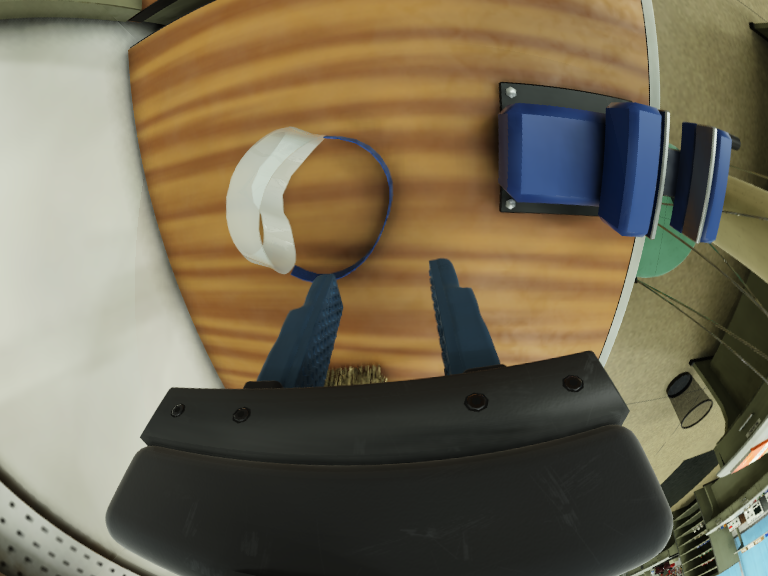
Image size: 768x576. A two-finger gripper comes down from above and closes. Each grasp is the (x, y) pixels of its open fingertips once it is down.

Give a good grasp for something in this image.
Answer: [[374, 169], [395, 157]]

